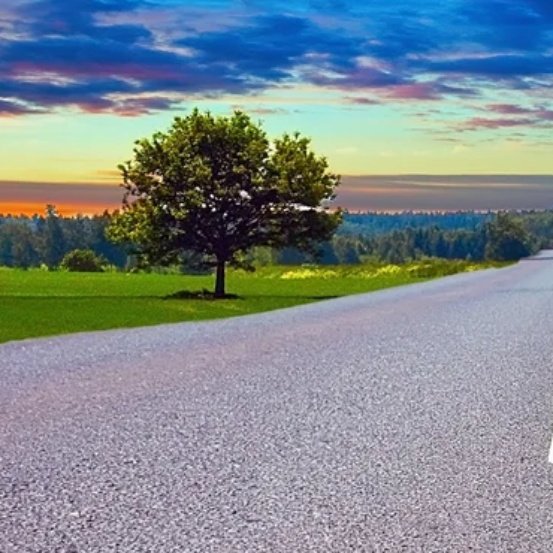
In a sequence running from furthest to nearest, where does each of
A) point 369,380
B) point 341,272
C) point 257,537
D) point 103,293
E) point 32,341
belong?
point 341,272 → point 103,293 → point 32,341 → point 369,380 → point 257,537

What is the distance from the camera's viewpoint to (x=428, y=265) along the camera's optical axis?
201ft

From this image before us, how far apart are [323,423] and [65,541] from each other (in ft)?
9.63

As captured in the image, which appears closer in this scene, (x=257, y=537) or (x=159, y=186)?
(x=257, y=537)

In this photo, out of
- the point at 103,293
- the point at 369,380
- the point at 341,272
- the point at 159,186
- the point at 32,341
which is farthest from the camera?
the point at 341,272

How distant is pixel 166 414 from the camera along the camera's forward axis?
7.53 meters

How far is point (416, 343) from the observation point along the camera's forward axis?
1237 cm

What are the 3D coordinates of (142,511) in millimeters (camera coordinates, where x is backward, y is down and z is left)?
(-4862, 1009, 573)

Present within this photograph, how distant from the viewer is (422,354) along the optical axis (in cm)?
1111

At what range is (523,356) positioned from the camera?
36.0ft

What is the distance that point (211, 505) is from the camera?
16.2 ft

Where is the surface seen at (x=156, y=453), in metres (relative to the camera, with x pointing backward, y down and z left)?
(-6.16, 0.96, 0.65)

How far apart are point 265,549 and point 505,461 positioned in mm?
2074

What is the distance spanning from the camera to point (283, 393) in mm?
8444

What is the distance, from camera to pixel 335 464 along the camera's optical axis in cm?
585

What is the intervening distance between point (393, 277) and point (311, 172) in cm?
1860

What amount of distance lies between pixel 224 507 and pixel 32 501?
89 centimetres

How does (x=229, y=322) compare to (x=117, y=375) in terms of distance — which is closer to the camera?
(x=117, y=375)

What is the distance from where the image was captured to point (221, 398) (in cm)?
827

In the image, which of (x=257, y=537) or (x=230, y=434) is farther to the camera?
(x=230, y=434)

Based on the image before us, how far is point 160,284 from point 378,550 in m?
43.6

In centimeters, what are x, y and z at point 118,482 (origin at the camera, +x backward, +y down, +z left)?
(-547, 99, 76)

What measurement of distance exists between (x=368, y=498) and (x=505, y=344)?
24.4 feet
